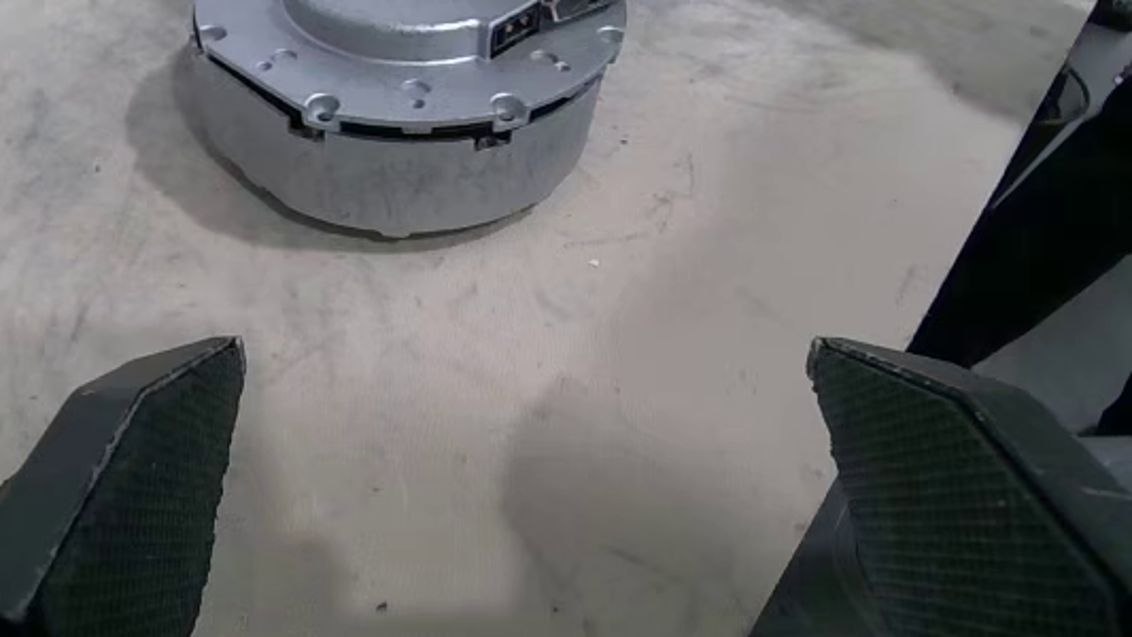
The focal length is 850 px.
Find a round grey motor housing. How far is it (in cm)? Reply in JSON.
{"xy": [383, 79], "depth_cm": 16.7}
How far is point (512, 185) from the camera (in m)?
0.18
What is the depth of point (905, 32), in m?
0.26
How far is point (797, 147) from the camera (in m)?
0.22
